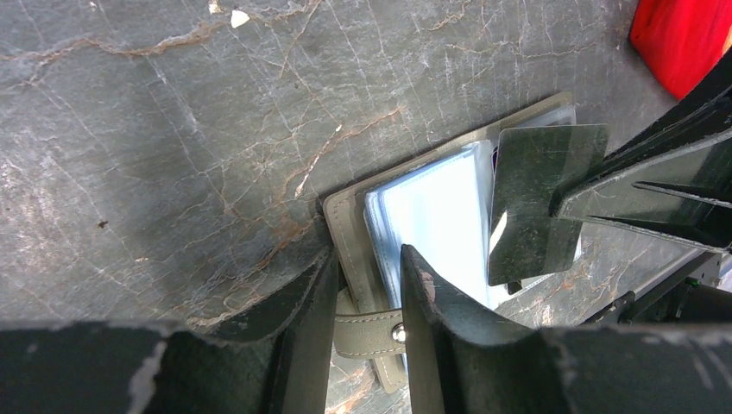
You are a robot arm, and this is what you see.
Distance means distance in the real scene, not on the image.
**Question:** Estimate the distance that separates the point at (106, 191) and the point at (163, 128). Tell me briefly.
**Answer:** Looks like 1.0 inches.

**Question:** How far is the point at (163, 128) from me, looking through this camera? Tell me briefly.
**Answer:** The depth is 4.5 inches.

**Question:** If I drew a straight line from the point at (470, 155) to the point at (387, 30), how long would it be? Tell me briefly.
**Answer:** Around 2.6 inches, point to point.

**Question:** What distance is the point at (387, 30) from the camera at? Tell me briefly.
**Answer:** Close to 5.8 inches.

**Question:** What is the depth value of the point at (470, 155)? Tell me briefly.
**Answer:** The depth is 6.9 inches.

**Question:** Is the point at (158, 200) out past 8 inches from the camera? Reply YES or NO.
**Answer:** NO

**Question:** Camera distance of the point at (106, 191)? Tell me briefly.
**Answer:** The point at (106, 191) sits about 4.3 inches away.

